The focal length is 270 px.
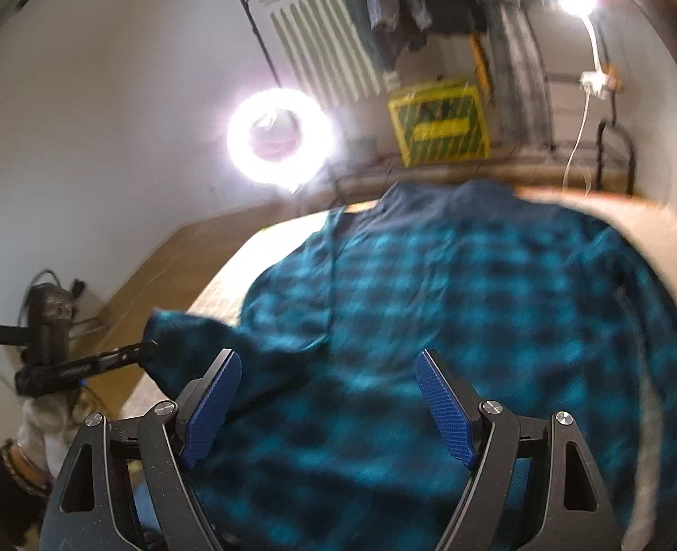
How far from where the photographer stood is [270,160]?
2.308 ft

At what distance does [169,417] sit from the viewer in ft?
0.213

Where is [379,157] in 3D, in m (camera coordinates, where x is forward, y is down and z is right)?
(1.083, -0.509, 0.181)

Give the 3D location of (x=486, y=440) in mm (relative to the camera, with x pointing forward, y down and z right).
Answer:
(62, 50, 46)

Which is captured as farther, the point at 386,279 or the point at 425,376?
the point at 386,279

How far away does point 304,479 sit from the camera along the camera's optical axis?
0.193m

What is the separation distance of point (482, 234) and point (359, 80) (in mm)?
850

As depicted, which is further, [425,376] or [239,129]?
[239,129]

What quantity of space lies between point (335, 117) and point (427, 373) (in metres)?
1.147

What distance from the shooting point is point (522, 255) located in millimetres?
321

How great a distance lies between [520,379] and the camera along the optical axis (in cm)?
20.2

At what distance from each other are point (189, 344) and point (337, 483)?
0.226 meters

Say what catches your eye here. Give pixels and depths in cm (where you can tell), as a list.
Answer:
- sleeve (192, 339): 28.3 cm
- bright ring light (281, 134)
- yellow crate (440, 121): 81.1 cm
- table (645, 223)
- wooden floor (174, 268)

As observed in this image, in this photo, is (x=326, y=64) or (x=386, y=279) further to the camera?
(x=326, y=64)

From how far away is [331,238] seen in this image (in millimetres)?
527

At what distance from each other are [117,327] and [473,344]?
1.999m

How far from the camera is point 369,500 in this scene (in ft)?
0.538

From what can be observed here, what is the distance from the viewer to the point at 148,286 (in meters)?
1.622
